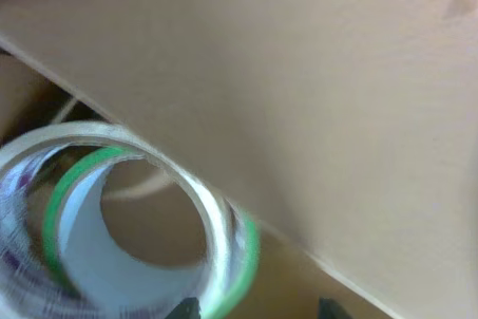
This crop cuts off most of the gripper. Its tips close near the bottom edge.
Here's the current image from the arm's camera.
sideways alignment to the tape roll located at 51,318 = 8.7 cm to the left
the tape roll located at 51,318 depth along approach from the gripper tips = 3.3 cm
Aim at the tape roll located at 51,318 image vertical direction = down
